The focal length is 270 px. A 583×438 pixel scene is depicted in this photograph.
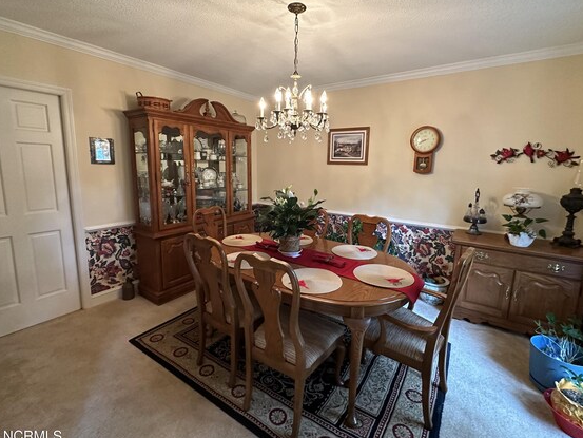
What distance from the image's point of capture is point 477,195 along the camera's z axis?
276 cm

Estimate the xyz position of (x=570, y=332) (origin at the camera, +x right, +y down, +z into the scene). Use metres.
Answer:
(1.90, 0.77, 1.89)

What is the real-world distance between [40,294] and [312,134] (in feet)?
11.1

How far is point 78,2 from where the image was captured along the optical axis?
69.3 inches

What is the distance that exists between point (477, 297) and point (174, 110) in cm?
368

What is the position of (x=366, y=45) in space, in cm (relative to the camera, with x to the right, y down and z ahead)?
(66, -154, 233)

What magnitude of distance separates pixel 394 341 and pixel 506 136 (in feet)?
7.69

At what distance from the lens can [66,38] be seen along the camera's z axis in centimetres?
229

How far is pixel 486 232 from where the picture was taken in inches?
110

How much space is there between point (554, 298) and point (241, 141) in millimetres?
3620

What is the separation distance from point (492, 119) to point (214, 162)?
3082mm

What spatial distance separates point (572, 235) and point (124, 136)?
4.33 metres

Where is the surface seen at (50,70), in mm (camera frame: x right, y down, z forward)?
(-2051, -1270, 2271)

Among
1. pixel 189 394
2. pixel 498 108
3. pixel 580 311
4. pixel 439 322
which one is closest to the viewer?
pixel 439 322

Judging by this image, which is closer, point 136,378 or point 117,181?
point 136,378

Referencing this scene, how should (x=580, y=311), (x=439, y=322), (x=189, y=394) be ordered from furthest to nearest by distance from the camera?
1. (x=580, y=311)
2. (x=189, y=394)
3. (x=439, y=322)

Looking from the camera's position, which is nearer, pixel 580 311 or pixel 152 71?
pixel 580 311

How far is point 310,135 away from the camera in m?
3.77

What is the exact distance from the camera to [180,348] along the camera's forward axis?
2.23 m

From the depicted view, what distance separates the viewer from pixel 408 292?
1.57m

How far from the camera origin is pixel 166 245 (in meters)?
2.88

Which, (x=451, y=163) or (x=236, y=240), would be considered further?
(x=451, y=163)

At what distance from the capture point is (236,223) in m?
3.71
